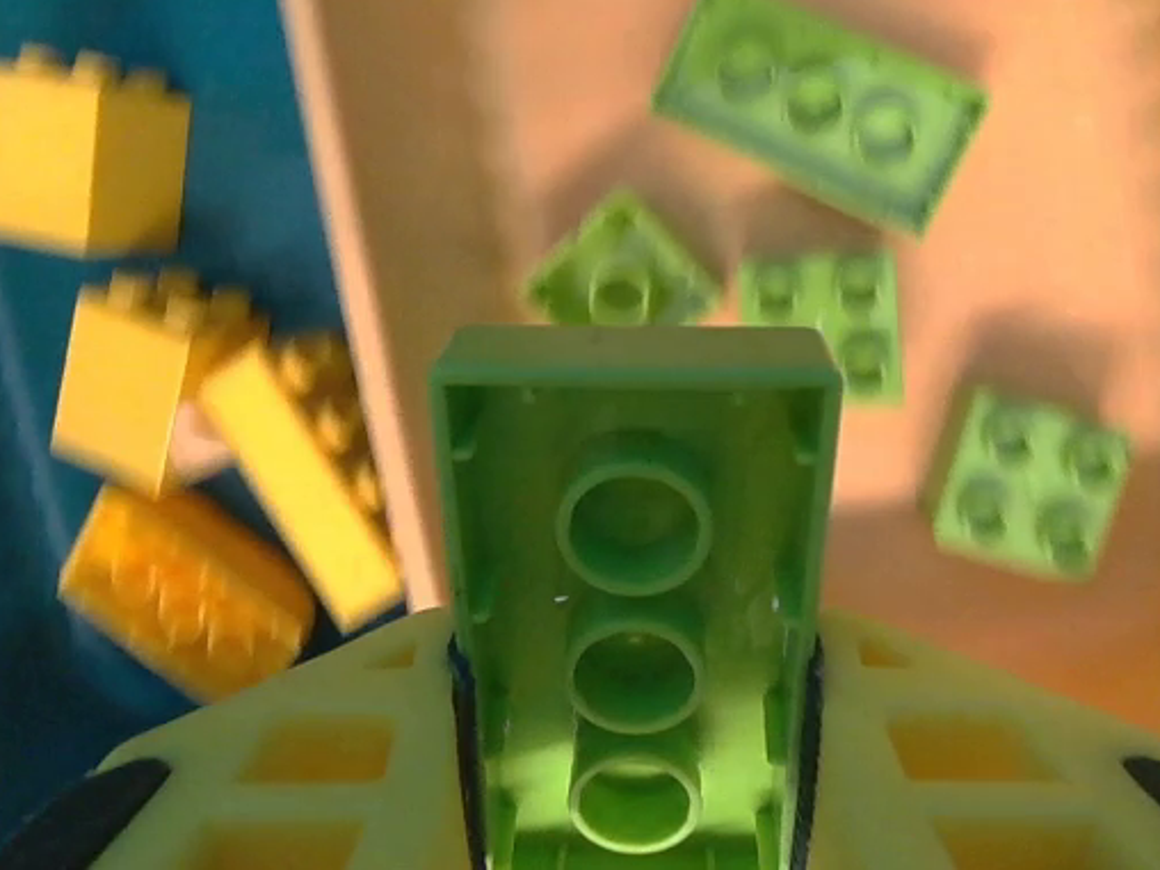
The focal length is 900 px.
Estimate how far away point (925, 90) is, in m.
0.18
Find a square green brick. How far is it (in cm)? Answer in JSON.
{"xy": [1026, 482], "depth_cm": 17.7}
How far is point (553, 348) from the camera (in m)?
0.07
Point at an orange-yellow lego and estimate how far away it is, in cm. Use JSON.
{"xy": [170, 574], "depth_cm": 22.3}
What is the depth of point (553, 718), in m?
0.08
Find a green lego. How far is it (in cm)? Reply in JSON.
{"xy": [839, 110], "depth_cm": 18.5}
